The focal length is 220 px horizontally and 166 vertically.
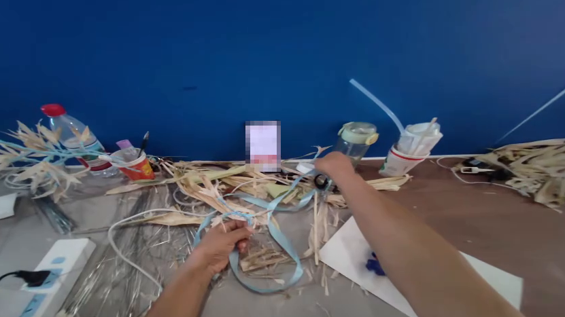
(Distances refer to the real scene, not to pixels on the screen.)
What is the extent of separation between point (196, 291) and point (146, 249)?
152 mm

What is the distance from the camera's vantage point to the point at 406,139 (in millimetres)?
504

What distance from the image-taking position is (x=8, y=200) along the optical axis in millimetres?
358

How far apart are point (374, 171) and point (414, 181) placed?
9.1cm

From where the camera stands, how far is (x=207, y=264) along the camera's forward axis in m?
0.261

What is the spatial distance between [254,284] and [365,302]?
0.528 ft

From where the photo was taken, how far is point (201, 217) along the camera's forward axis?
0.374m

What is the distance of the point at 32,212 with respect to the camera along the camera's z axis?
13.93 inches

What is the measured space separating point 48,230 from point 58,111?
0.301m

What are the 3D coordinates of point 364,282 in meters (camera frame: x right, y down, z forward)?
(0.124, 0.254, 0.328)

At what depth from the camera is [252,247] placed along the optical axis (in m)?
0.357

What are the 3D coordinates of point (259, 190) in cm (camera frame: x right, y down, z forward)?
(-5.3, 9.6, 47.9)

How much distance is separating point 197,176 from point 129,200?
175mm

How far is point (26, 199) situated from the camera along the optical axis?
1.244 ft

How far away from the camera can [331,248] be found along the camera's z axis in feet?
1.234

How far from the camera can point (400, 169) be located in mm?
555

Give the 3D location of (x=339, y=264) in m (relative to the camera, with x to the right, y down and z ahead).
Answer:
(0.092, 0.232, 0.349)

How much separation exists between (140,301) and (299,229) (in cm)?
29.4
